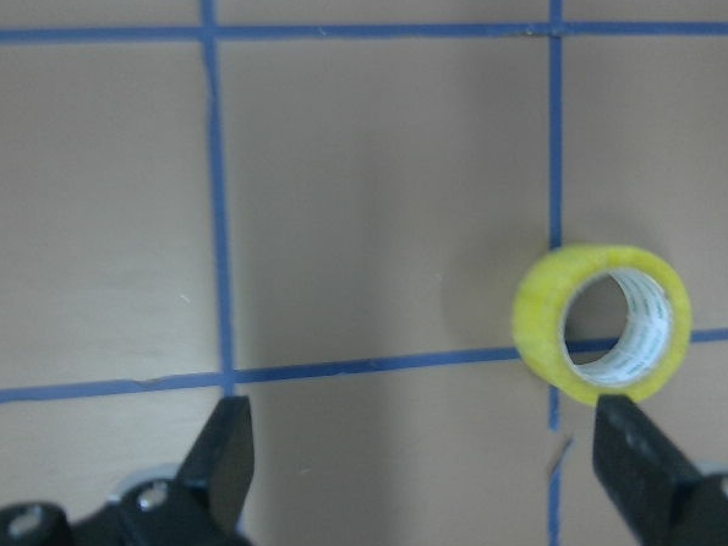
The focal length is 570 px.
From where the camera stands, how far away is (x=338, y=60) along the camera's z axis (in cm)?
39.9

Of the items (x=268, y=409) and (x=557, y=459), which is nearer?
(x=268, y=409)

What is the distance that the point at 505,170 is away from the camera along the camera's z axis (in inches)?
16.45

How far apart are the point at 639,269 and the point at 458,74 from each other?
0.185 meters

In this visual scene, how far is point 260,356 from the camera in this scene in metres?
0.411

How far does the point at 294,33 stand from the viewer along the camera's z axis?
393mm

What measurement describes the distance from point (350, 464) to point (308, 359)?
0.282ft

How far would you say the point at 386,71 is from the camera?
0.403 meters

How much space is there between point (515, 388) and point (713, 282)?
0.591ft

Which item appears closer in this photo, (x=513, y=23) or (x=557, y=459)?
(x=513, y=23)

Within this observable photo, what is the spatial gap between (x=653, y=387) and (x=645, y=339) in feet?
0.119

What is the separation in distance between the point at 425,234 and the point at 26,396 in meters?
0.298

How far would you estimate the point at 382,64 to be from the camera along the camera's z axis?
0.402 meters

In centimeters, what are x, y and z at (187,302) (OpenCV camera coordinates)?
(-12.2, 2.1, 40.2)

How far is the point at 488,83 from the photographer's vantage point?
1.348 feet

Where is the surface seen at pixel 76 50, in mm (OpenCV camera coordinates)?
(-189, -146, 381)

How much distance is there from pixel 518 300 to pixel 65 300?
31.7 cm

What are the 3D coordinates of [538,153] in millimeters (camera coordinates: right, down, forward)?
(129, -88, 419)

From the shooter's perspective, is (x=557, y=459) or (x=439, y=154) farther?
(x=557, y=459)

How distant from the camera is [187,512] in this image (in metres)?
0.099

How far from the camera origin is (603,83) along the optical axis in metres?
0.419
